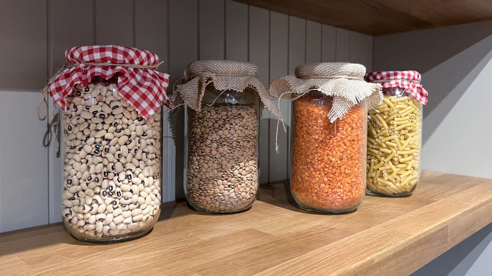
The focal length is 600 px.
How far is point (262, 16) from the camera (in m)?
0.960
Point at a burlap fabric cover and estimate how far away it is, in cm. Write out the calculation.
Pixel: (329, 85)
Endpoints: (272, 81), (380, 90)
Apparent span = √((380 − 272)² + (90 − 81)²) = 108 px
True span ≈ 14.1 cm
Distance = focal length × true span / apparent span = 600 × 14.1 / 108 = 78.3 cm
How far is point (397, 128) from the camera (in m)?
0.875
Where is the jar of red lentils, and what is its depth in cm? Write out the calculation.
Pixel: (328, 134)
Endpoints: (328, 63), (329, 212)
Apparent span = √((329 − 328)² + (212 − 63)²) = 149 px
True span ≈ 19.6 cm
Distance = focal length × true span / apparent span = 600 × 19.6 / 149 = 78.9 cm
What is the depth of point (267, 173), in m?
1.003
